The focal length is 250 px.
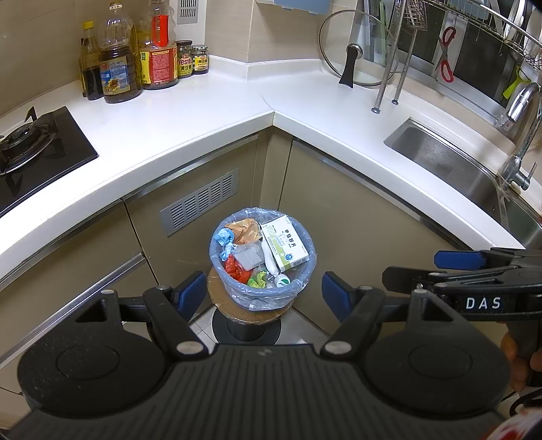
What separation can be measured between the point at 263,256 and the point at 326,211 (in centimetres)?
19.7

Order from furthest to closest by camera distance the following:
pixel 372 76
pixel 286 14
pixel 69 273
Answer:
pixel 372 76, pixel 286 14, pixel 69 273

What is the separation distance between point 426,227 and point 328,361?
1.646ft

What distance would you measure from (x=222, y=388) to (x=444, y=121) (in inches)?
40.54

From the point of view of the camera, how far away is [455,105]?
0.665 meters

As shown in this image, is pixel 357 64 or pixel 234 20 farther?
pixel 357 64

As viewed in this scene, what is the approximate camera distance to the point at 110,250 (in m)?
0.420

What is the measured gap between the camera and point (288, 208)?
2.384 feet

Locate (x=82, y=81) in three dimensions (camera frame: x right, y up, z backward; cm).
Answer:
(-56.1, 41.1, -54.8)

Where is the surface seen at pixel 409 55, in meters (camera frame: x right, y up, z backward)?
(0.524, 0.575, -0.666)

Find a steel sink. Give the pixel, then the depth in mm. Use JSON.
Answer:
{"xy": [451, 166], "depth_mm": 608}

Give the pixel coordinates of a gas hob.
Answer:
[30, 142]

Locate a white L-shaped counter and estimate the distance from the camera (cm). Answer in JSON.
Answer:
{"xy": [210, 112], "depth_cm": 52.2}

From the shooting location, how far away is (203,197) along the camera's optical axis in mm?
571

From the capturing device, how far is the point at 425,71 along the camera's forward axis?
76.3cm

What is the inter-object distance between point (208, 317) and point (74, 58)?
3.739 ft

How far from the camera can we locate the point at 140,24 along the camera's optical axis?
1.577 ft

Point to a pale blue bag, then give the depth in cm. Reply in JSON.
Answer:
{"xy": [234, 294], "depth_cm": 54.1}

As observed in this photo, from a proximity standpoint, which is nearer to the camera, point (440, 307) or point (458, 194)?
point (440, 307)

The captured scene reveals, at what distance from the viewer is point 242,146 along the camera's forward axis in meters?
0.578

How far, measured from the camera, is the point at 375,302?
8.4cm
